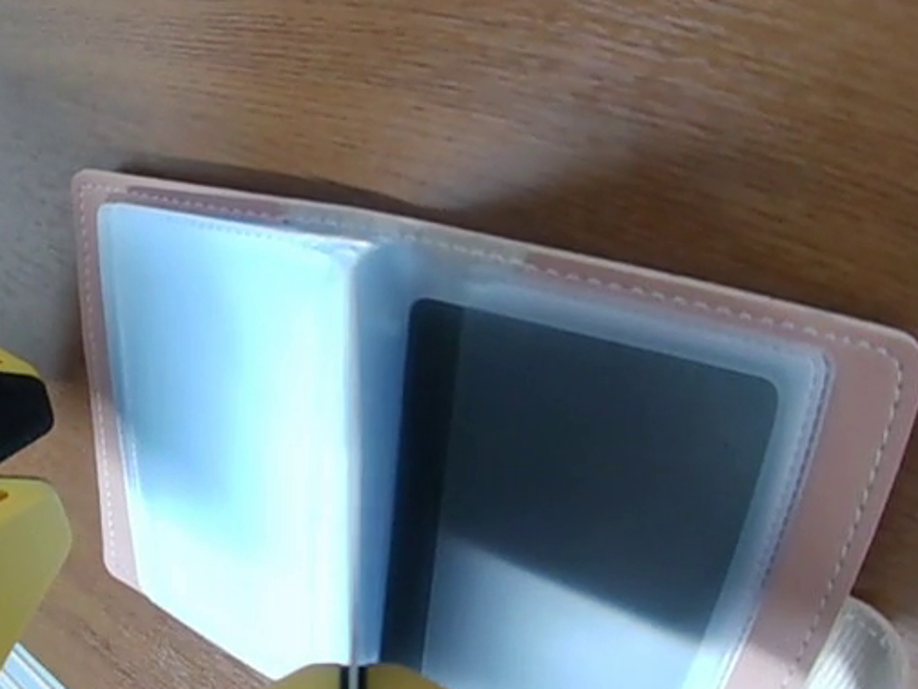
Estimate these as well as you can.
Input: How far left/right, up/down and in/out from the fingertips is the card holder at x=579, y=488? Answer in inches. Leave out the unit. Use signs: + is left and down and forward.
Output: [-1.1, -0.5, +0.9]
